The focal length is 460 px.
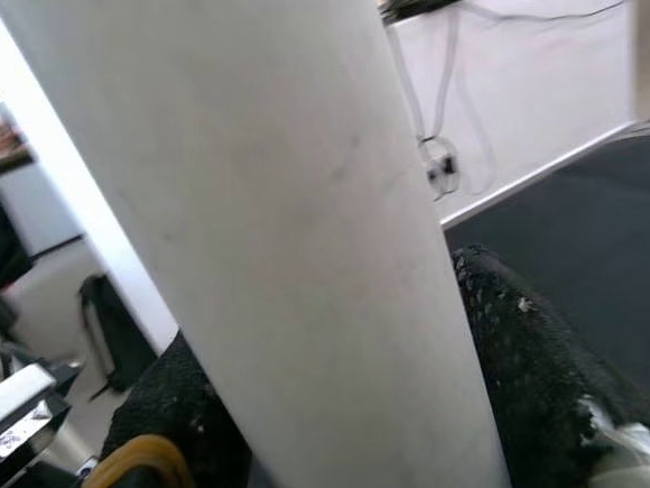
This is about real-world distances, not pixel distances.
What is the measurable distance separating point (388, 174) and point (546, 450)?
42 mm

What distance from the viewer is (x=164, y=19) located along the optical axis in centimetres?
5.1

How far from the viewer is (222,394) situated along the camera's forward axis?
6.0 centimetres

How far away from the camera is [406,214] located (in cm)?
6.0

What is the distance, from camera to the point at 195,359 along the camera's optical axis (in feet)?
0.21

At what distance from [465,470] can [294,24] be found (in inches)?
2.38

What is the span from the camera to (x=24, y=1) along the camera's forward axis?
0.176 feet

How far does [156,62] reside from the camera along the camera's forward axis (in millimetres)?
52

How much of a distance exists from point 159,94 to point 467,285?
0.06m

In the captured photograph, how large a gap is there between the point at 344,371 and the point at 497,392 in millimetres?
26

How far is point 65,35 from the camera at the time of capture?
54mm

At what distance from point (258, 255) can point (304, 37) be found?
0.089 ft

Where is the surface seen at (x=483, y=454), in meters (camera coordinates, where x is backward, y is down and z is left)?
(-0.061, 0.029, -0.021)

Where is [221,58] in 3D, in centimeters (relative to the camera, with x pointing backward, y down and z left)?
(-5.2, -2.1, 1.2)

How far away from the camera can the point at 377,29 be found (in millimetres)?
62

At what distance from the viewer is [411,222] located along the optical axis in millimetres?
60

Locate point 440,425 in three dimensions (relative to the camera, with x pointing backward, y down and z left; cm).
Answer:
(-5.8, 2.3, -1.5)
